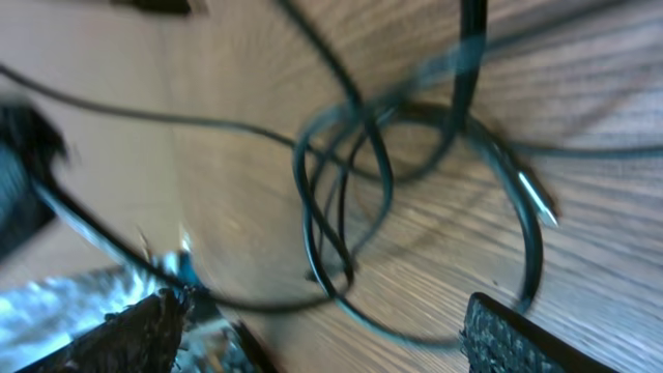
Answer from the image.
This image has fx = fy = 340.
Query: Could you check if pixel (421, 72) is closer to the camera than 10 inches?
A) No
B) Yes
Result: B)
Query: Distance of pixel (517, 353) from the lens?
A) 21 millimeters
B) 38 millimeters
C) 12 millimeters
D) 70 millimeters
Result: D)
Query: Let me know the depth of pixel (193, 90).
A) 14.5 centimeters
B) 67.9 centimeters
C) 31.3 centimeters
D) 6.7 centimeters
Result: B)
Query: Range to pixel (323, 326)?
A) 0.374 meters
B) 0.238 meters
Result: A)
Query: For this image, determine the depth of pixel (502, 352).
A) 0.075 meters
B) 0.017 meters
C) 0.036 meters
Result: A)
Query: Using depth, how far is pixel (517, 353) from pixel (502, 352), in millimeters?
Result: 6 millimeters.
